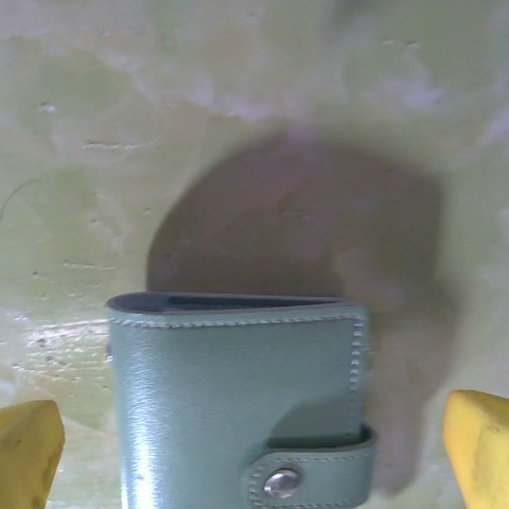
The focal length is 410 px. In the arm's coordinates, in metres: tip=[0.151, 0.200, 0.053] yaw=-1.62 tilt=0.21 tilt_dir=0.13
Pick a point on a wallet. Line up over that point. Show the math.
Wallet: at (240, 387)
Spot straight below the gripper: (254, 368)
Gap right in the image ~ -0.004 m
Gap up in the image ~ -0.006 m
Image right, in the arm's axes = (cos(yaw), sin(yaw)) = (cos(-1.62), sin(-1.62)) = (-0.049, -0.999)
Image up, in the arm's axes = (-sin(yaw), cos(yaw)) = (0.999, -0.049)
Move = gap right * image right + gap up * image up = -0.004 * (-0.049, -0.999) + (-0.006) * (0.999, -0.049) = (-0.006, 0.004) m
Goal = tip + move = (0.151, 0.200) + (-0.006, 0.004) = (0.145, 0.204) m
Length of the move = sqrt((-0.006)**2 + 0.004**2) = 0.007 m
Lined up to begin with (within 0.02 m)? 0.007 < 0.02, so yes
